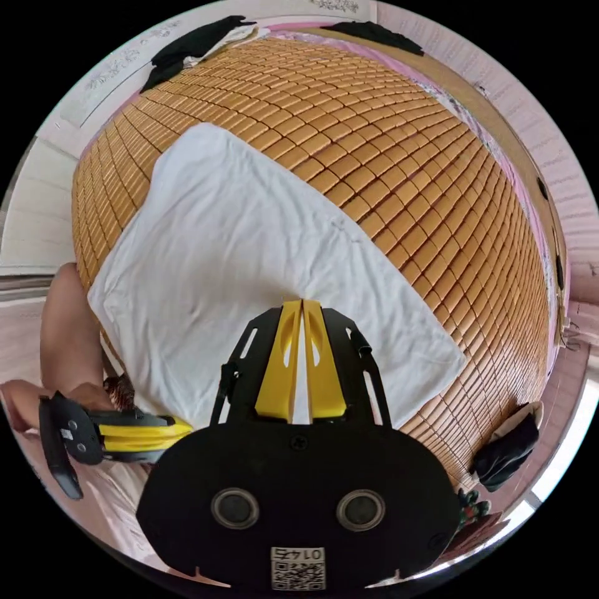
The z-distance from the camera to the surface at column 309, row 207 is 16.5 cm.
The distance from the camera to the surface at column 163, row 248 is 15.9 cm.
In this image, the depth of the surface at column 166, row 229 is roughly 15.6 cm.
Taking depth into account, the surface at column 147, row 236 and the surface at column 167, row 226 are 3.3 cm apart.
